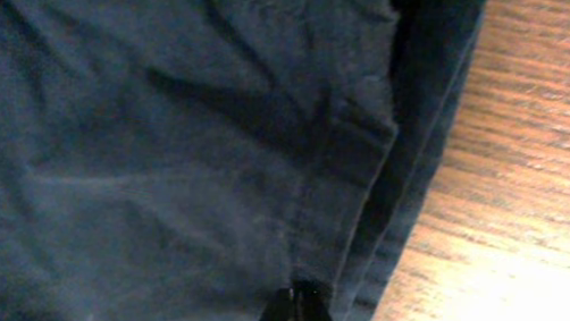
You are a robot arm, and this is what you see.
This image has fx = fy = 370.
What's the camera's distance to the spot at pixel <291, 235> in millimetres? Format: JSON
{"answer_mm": 108}
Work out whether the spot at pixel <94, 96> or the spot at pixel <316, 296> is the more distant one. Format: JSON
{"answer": "spot at pixel <94, 96>"}
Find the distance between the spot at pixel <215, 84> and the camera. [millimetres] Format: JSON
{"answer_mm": 106}
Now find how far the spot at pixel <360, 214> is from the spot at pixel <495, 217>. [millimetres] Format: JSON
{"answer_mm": 34}
